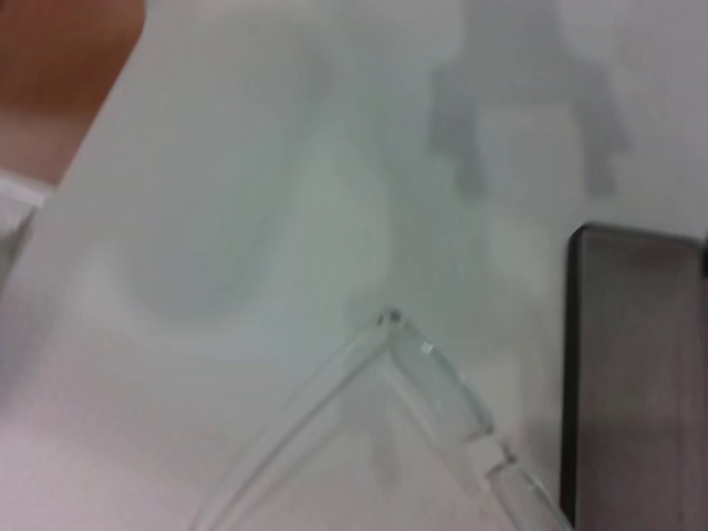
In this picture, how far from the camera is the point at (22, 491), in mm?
approximately 273 millimetres
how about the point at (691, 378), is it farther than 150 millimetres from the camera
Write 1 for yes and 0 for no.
1
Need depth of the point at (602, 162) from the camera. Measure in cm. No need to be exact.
approximately 35 centimetres
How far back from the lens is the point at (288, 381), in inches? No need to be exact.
approximately 12 inches
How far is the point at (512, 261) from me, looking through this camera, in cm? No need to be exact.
approximately 33 centimetres
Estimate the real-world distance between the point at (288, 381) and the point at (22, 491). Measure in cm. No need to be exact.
approximately 11 centimetres
